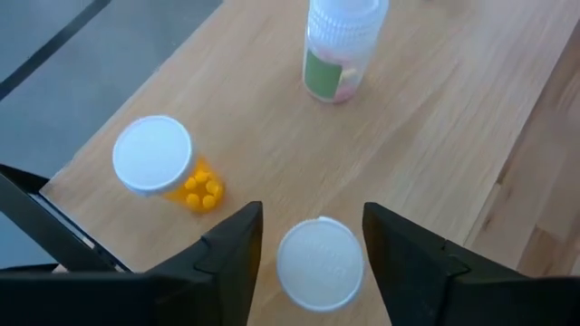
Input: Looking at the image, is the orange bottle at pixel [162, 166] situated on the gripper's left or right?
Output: For alignment with the orange bottle at pixel [162, 166], the direction of travel is left.
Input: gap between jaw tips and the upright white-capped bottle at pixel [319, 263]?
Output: The upright white-capped bottle at pixel [319, 263] sits 3.0 centimeters from the gripper's fingertips.
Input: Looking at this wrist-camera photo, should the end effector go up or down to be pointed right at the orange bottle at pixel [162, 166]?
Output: In my own camera frame, to point at the orange bottle at pixel [162, 166] I have to go up.
